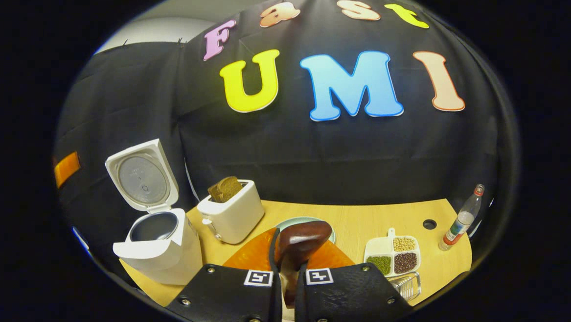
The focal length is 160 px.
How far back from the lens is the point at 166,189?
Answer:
14.1 in
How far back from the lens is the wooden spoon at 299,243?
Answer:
2.9 in
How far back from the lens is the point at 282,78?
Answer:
21.2 in
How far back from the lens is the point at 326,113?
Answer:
20.5 in
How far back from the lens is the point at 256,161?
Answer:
27.1 in
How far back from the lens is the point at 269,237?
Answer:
4.6 in
